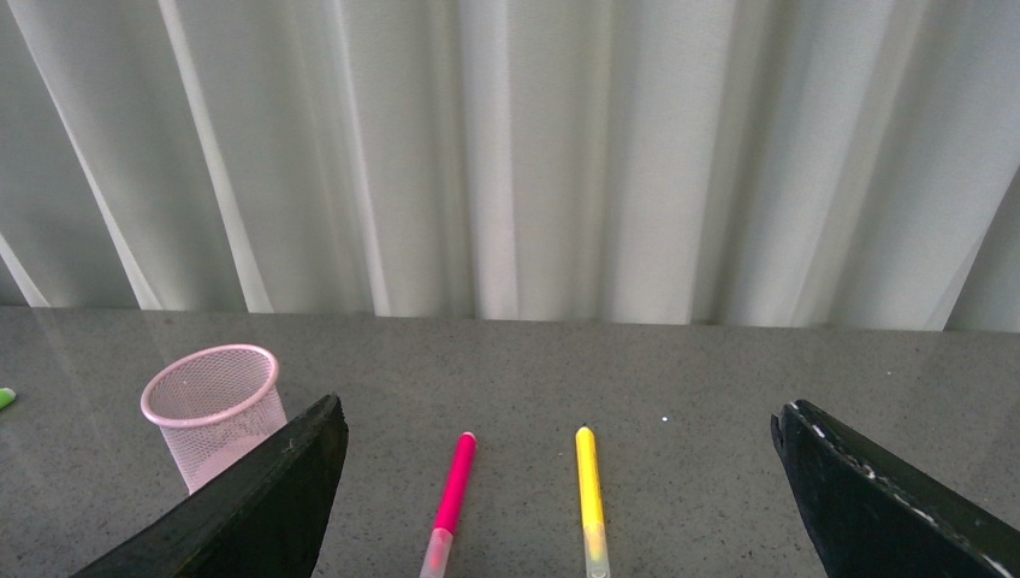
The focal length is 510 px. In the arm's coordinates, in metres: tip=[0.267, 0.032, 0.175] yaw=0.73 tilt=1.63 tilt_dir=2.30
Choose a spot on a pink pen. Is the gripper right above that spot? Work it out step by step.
Pink pen: at (454, 495)
Spot straight below the gripper: below the image
Gap right in the image ≈ -0.057 m
Gap up in the image ≈ 0.203 m
Image right, in the arm's axes = (cos(yaw), sin(yaw)) = (cos(0.73), sin(0.73)) = (0.745, 0.667)
Image up, in the arm's axes = (-sin(yaw), cos(yaw)) = (-0.667, 0.745)
Move = gap right * image right + gap up * image up = -0.057 * (0.745, 0.667) + 0.203 * (-0.667, 0.745) = (-0.178, 0.113) m
Target = tip + move = (0.267, 0.032) + (-0.178, 0.113) = (0.089, 0.145) m
Length of the move = sqrt((-0.178)^2 + 0.113^2) = 0.211 m
Lined up (within 0.02 m)? 0.211 >= 0.02, so no
